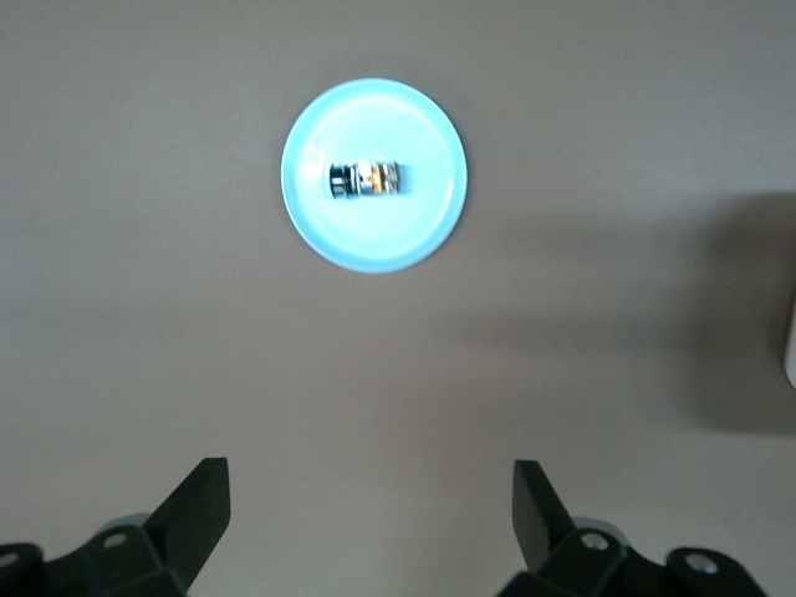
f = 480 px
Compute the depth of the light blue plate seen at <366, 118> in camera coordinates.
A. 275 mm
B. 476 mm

B

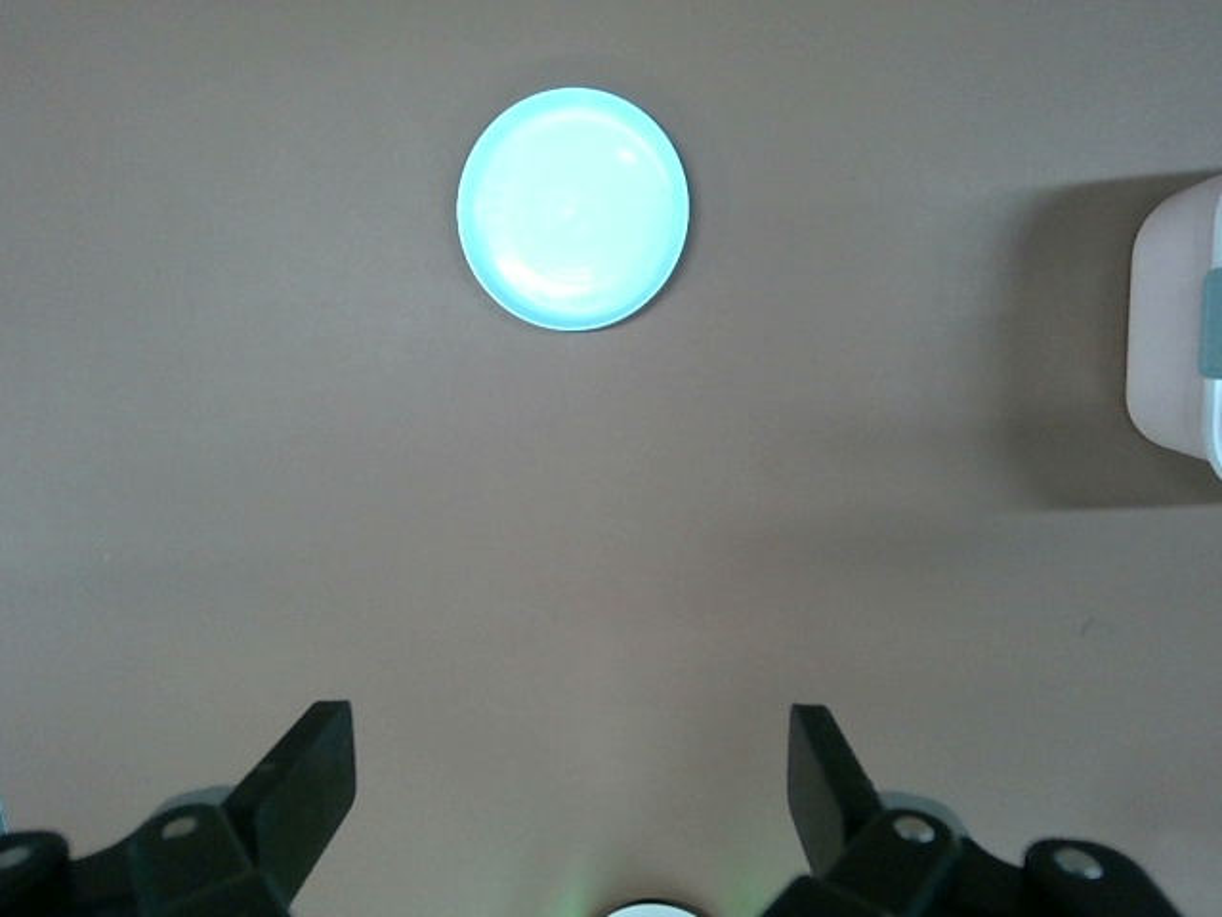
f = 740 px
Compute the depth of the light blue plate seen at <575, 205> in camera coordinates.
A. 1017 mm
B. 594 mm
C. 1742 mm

B

